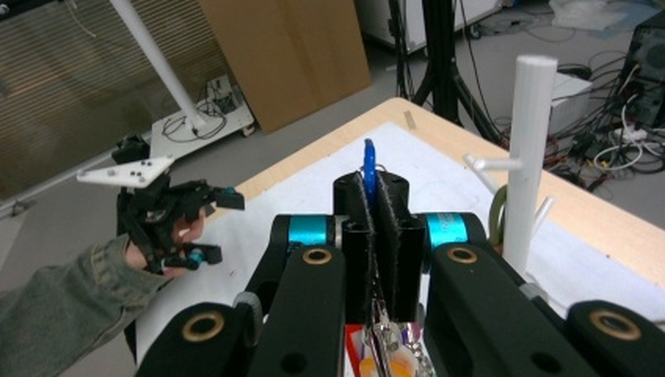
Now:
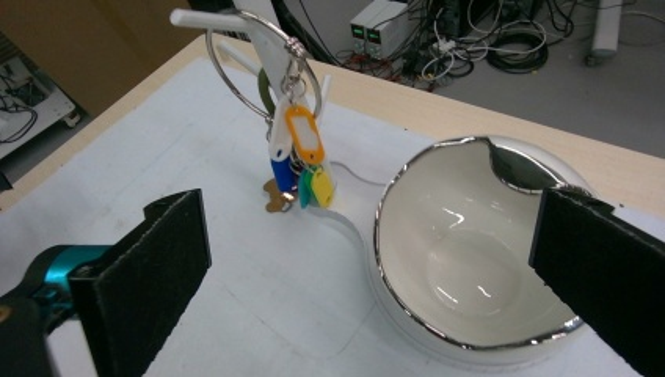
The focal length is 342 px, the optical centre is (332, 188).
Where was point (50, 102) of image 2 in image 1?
[237, 113]
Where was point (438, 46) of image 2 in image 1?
[622, 133]
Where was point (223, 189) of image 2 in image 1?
hidden
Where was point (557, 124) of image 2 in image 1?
out of view
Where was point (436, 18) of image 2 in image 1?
[627, 102]
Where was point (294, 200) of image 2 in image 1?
hidden
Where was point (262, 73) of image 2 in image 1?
[502, 192]
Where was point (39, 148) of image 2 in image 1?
[220, 148]
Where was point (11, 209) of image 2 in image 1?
[226, 215]
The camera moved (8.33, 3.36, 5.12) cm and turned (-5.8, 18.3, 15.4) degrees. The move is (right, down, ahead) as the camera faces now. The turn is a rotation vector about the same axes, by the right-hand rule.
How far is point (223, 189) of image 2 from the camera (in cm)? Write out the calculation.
Same point in image 1: hidden, so can't triangulate
Estimated depth ≈ 38.2 cm
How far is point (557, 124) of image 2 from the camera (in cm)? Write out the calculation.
Same point in image 1: out of view, so can't triangulate
Estimated depth ≈ 111.8 cm
